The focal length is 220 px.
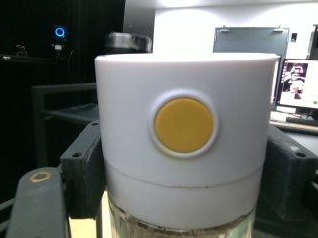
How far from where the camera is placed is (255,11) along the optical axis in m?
3.092

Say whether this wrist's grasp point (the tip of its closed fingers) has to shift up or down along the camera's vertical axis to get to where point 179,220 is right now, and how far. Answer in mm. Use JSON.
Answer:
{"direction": "down", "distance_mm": 24}

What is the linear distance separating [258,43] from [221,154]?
3537 mm

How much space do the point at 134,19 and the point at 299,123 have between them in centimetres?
303.7

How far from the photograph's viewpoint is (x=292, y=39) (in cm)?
289.9

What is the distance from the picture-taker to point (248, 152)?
0.065 meters

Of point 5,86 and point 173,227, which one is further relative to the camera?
point 5,86

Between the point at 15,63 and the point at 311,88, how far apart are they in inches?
76.55

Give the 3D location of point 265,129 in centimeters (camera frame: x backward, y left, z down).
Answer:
(-6.7, -3.3, 0.3)

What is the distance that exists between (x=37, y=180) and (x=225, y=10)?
148.86 inches

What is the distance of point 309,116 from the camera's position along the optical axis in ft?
5.217

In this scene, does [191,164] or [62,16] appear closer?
[191,164]

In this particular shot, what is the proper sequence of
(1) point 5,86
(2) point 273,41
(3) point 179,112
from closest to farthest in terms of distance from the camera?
(3) point 179,112, (1) point 5,86, (2) point 273,41

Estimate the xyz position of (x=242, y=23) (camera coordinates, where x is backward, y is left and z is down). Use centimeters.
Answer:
(-318.3, -124.2, -142.0)

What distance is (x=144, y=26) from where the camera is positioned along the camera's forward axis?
145.89 inches

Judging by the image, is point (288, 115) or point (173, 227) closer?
point (173, 227)

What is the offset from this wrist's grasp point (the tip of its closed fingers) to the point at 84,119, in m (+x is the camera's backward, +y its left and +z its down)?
(-0.172, 0.107, -0.006)

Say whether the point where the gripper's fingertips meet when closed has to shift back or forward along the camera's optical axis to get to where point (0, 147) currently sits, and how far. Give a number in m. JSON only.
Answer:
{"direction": "forward", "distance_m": 1.133}

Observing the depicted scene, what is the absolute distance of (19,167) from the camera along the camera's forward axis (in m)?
1.369

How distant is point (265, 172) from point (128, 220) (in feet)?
0.177

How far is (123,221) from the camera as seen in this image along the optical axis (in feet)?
0.244

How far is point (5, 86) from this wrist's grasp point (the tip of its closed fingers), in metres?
1.416

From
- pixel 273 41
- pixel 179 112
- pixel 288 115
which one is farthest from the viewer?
pixel 273 41

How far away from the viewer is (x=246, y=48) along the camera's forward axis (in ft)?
10.452

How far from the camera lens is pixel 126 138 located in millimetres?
64

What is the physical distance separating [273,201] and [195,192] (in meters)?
0.035

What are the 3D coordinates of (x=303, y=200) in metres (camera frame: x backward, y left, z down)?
(-0.071, -0.048, 0.027)
